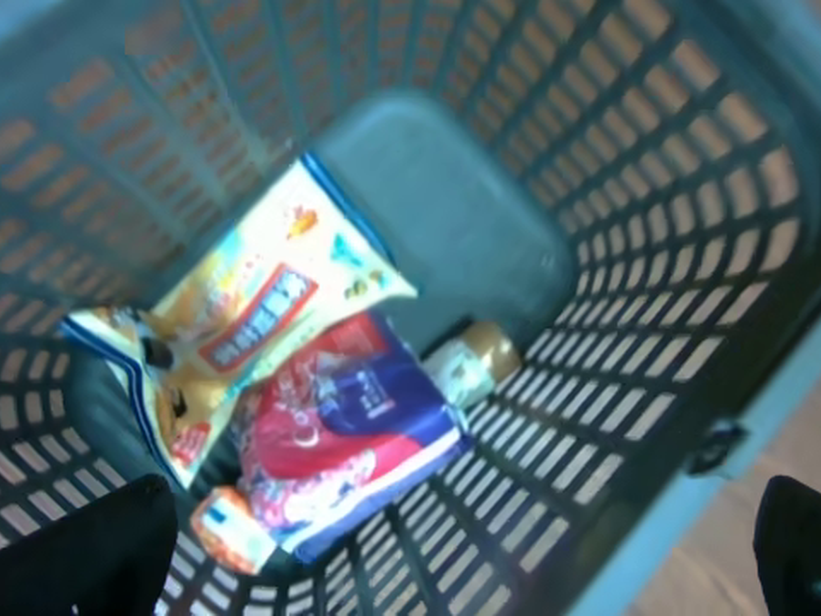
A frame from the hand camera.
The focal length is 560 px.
For someone facing the lens head-on, which arm, left or right, could reach the yellow packet located at x=247, y=300 without crossing their body?
Right.
If the yellow packet located at x=247, y=300 were pushed sideways toward the image's nearest edge, would it go left or right?
Left.
